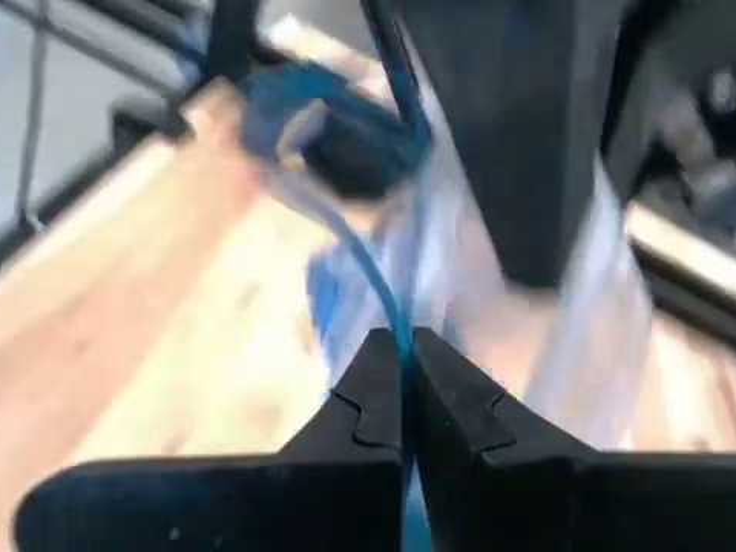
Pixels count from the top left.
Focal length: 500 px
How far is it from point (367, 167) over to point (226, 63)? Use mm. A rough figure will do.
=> Just about 170 millimeters.
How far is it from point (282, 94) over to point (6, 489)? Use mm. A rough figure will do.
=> Just about 334 millimeters.
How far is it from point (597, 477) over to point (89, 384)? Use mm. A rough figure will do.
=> Just about 284 millimeters.
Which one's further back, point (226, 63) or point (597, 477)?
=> The more distant is point (226, 63).
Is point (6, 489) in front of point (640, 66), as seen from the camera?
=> no
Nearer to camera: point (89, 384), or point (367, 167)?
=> Point (89, 384) is nearer.
